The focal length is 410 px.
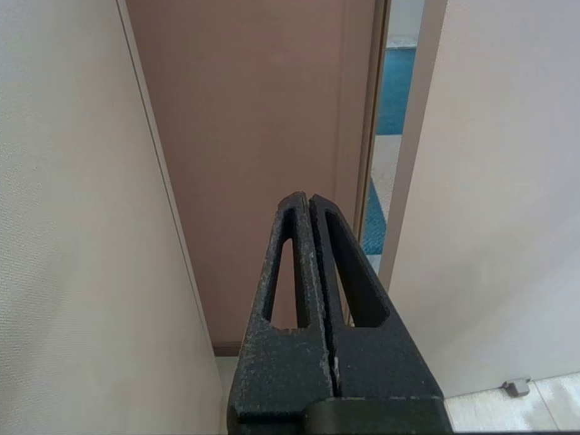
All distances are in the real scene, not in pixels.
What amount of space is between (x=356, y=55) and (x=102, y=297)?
1.625ft

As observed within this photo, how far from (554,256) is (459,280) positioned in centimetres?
14.9

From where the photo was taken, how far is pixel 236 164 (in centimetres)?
72.5

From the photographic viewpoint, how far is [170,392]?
1.804 ft

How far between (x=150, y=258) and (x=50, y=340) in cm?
22.5

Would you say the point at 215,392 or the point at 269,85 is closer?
the point at 269,85

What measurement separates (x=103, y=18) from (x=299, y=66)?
0.305m

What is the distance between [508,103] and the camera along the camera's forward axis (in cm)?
49.6

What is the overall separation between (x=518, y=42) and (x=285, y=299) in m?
0.671

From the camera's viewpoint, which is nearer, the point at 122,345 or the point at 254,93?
the point at 122,345

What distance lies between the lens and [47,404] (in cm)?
27.7

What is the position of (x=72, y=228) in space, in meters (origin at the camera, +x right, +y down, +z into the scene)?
(-0.183, 0.009, 0.329)

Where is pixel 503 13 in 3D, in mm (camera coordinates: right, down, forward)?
(227, -218, 438)

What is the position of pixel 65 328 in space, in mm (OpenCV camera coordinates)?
(-178, 89, 309)

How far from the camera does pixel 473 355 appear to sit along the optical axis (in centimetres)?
76.8

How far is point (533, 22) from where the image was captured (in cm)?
44.5

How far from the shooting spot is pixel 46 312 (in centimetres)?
28.5

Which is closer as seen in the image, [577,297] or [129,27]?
[129,27]

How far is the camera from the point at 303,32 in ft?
1.989

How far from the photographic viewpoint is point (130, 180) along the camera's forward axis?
462 millimetres

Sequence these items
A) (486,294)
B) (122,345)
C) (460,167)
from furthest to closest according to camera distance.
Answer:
(486,294) > (460,167) > (122,345)

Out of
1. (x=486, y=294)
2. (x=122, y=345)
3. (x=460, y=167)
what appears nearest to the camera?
(x=122, y=345)

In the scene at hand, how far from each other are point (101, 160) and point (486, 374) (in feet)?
2.649
